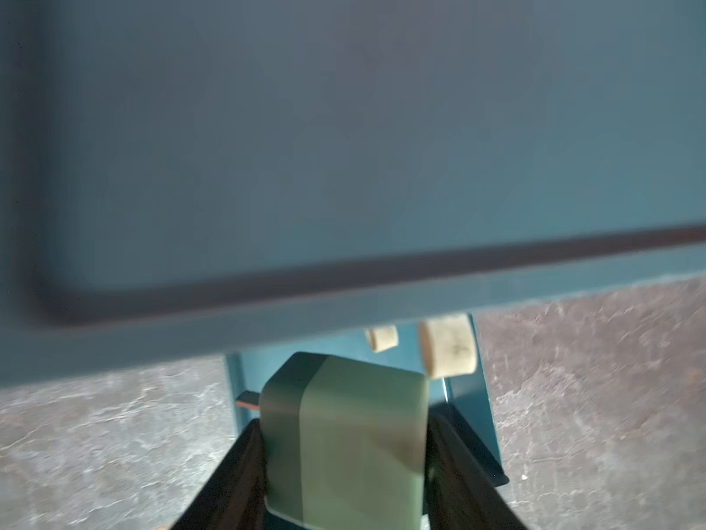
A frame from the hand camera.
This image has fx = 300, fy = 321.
How far apart, point to point, are pixel <578, 466> and pixel <568, 379>?
Options: 6 inches | 3 inches
-> 3 inches
How far apart, point to point, are pixel <369, 440> and pixel <531, 431>?
Options: 23 inches | 12 inches
-> 12 inches
How far apart, point to point, are pixel <314, 501> and pixel <204, 393>?
Options: 8 inches | 4 inches | 18 inches
-> 8 inches
Which one is less deep in the scene, pixel <568, 379> or pixel <322, 465>?
Options: pixel <568, 379> | pixel <322, 465>
-> pixel <322, 465>
What is the distance between the camera and pixel <204, 393>?
Options: 9 inches | 19 inches
-> 9 inches
